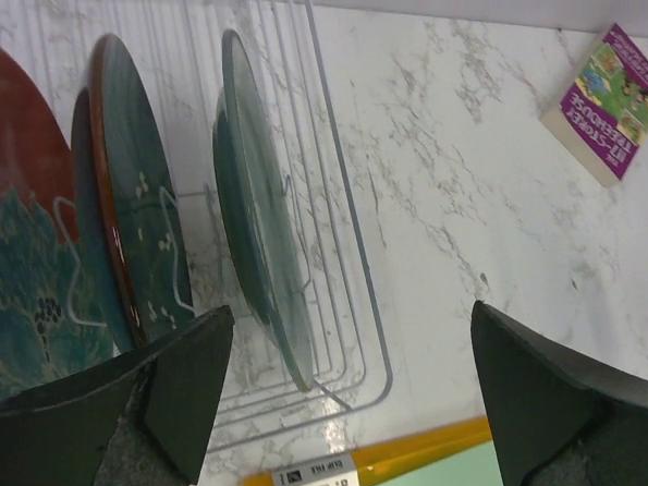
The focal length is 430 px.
Looking at a transparency of this image from the side where it reads correctly, is the plate at pixel 47,348 to the right or left? Format: JSON

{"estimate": "left"}

Does the part of the plate at pixel 47,348 fall inside the right half of the frame? Format: JSON

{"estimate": "no"}

